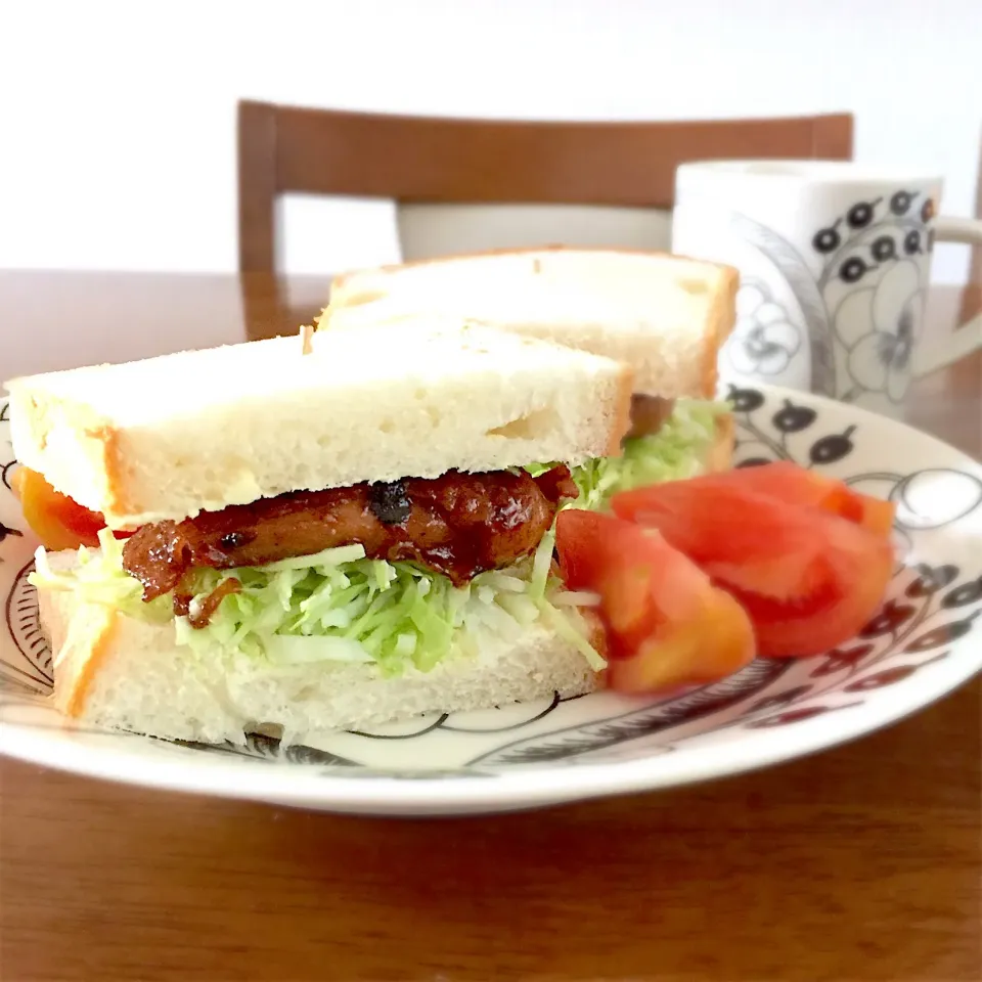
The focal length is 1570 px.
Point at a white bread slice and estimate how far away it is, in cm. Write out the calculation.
Location: (283, 698)
Edges: (58, 687), (600, 646)
Span in the image = sqrt((600 - 58)**2 + (687 - 646)**2) = 544 px
Actual span ~ 10.4 cm
Distance = focal length * actual span / span in the image = 1570 * 10.4 / 544 = 30.0 cm
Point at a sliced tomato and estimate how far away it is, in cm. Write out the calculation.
Location: (773, 561)
Edges: (616, 495), (876, 610)
Span in the image = sqrt((876 - 616)**2 + (610 - 495)**2) = 284 px
Actual span ~ 5.8 cm
Distance = focal length * actual span / span in the image = 1570 * 5.8 / 284 = 32.1 cm
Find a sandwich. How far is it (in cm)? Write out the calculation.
Location: (314, 530)
Edges: (38, 561), (616, 453)
Span in the image = sqrt((616 - 38)**2 + (561 - 453)**2) = 588 px
Actual span ~ 11.4 cm
Distance = focal length * actual span / span in the image = 1570 * 11.4 / 588 = 30.4 cm
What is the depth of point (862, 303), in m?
0.420
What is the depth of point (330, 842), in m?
0.268
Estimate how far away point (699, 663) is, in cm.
30.4
